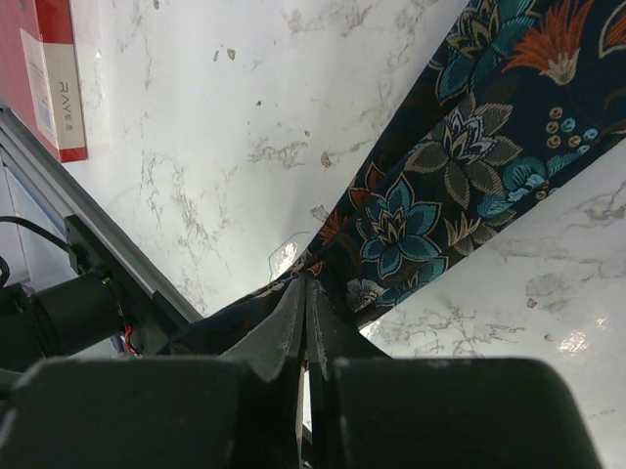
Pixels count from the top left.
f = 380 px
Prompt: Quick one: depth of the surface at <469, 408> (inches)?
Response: 1.2 in

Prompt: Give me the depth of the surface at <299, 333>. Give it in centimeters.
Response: 9.2 cm

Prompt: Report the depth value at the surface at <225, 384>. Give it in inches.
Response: 1.3 in

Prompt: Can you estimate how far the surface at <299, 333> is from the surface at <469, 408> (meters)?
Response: 0.064 m

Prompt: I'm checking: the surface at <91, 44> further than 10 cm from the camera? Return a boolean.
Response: true

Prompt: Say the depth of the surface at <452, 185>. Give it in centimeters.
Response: 11.5 cm

